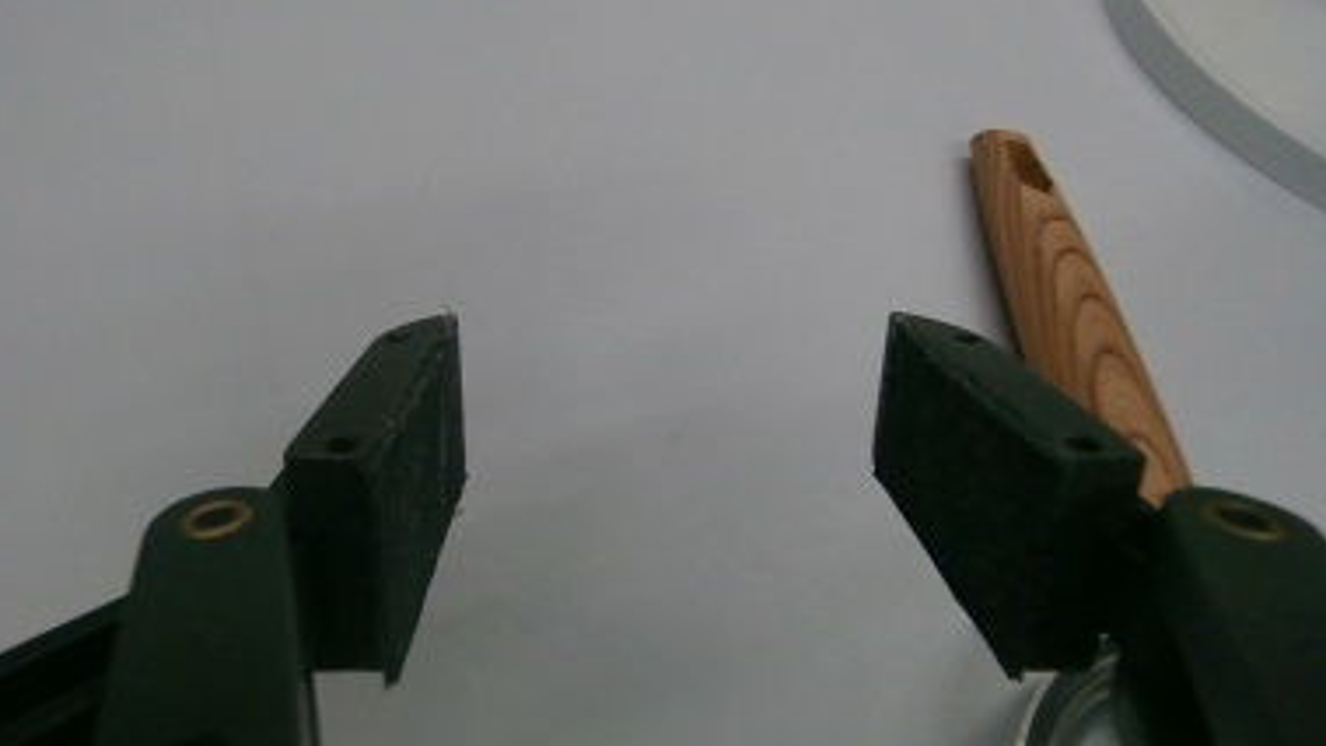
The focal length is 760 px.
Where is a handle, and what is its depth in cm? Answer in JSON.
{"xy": [1075, 316], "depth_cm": 15.3}
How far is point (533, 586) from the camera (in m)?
0.128
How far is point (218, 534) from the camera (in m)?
0.064
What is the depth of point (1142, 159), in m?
0.221
